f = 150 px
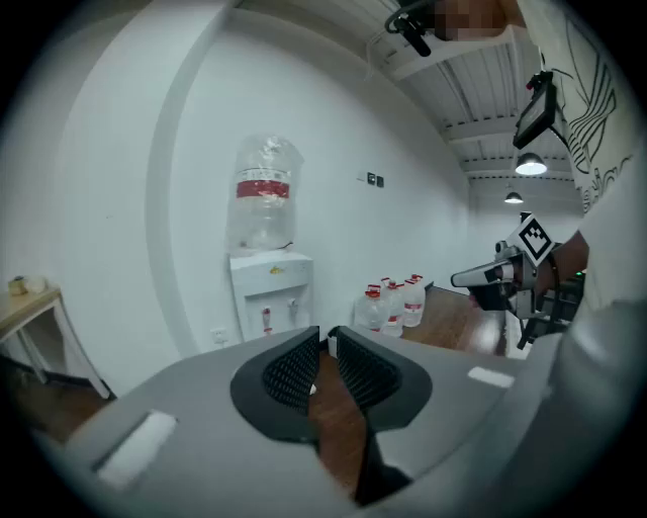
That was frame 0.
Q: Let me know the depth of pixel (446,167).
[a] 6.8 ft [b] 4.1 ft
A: [a]
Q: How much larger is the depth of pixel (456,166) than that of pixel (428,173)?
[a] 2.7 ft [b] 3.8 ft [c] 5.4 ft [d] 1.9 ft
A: [a]
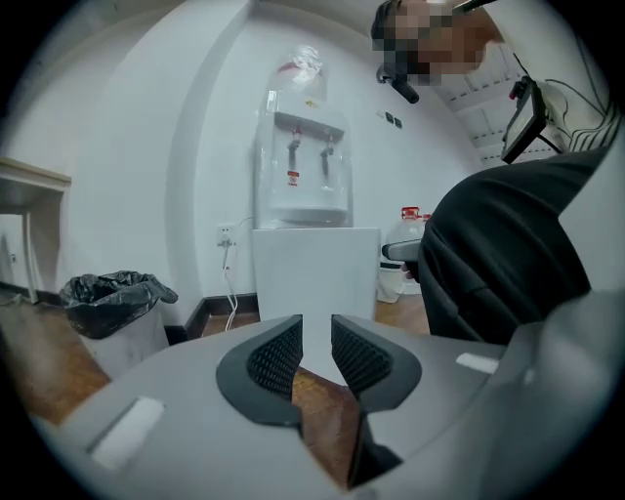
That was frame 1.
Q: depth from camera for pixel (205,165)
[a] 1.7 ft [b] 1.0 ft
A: [a]
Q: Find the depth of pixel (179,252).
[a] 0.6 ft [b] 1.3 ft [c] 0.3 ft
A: [b]
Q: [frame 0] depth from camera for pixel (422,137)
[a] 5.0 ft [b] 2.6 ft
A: [a]
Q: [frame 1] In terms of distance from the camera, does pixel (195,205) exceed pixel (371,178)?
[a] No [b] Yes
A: [a]
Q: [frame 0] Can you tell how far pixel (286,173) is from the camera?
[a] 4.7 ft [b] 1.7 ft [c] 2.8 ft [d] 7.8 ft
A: [b]
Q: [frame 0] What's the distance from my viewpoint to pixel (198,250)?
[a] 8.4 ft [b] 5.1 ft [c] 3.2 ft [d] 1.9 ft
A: [d]
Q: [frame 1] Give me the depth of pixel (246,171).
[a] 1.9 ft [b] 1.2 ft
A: [a]
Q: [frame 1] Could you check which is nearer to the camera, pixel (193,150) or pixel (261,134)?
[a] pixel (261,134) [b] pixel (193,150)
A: [a]
